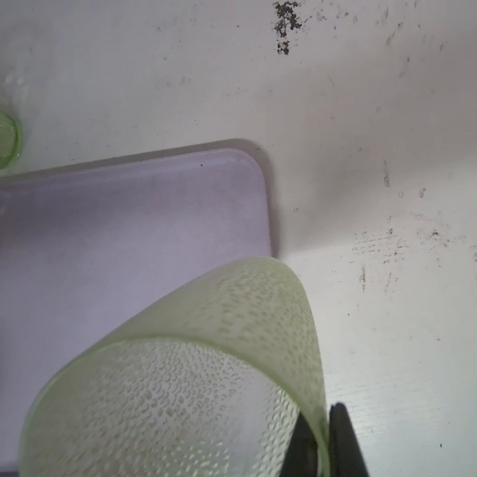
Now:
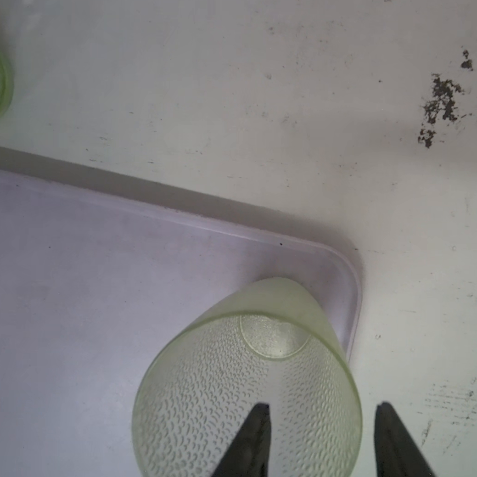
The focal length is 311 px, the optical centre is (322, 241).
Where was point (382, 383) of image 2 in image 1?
[312, 247]
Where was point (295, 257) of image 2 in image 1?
[214, 170]
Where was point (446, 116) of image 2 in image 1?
[293, 26]
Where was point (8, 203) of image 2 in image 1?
[31, 204]
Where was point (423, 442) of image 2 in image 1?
[363, 288]
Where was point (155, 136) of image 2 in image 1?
[105, 128]
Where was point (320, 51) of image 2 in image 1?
[192, 27]
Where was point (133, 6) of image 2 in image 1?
[75, 55]
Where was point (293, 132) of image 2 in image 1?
[189, 86]
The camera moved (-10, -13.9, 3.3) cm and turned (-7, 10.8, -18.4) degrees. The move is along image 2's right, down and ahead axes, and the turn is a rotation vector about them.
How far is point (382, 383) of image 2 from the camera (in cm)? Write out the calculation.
Match in image 1: (312, 247)
Lens distortion: small, but non-square pixels can throw off triangulation
Estimated depth ~ 23.1 cm
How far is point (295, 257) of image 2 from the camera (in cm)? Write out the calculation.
Match in image 1: (214, 170)
Lens distortion: small, but non-square pixels can throw off triangulation
Estimated depth ~ 21.6 cm
